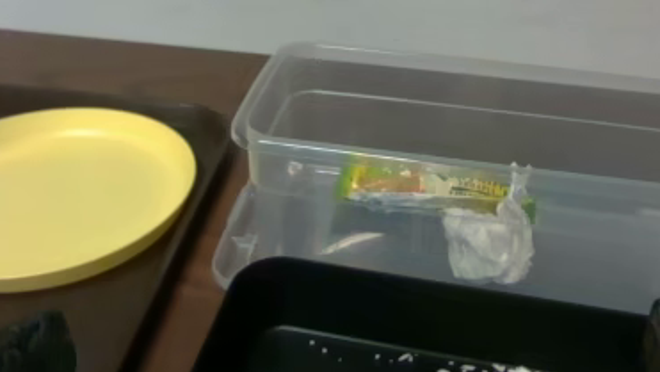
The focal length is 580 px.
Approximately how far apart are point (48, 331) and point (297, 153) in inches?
7.45

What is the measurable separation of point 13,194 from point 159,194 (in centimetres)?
9.4

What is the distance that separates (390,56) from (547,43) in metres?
0.26

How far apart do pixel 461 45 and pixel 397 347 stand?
36.7 cm

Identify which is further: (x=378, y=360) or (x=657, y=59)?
(x=657, y=59)

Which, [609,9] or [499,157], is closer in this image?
[499,157]

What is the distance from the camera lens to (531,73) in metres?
0.37

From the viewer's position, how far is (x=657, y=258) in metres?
0.30

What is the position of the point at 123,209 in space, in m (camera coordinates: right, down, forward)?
(-0.132, 0.014, 0.374)

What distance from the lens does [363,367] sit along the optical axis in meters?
0.29

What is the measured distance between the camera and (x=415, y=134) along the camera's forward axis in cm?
38.9

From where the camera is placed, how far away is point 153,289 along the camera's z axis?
0.31 metres

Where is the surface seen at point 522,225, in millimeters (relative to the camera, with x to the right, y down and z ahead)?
(94, 19, 283)

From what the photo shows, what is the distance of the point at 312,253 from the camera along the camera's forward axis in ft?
1.02

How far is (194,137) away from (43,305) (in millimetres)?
177

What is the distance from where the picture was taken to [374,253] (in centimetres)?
30.5

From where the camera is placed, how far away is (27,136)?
1.388ft

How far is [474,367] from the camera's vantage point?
288 millimetres

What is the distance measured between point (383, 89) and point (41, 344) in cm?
30.8

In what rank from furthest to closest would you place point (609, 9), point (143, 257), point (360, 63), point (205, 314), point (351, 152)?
point (609, 9) → point (360, 63) → point (143, 257) → point (205, 314) → point (351, 152)

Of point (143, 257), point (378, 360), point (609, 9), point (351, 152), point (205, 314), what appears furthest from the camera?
point (609, 9)

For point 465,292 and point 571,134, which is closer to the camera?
point 465,292

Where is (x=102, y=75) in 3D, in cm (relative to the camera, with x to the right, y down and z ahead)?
(-21.5, -10.5, 54.5)
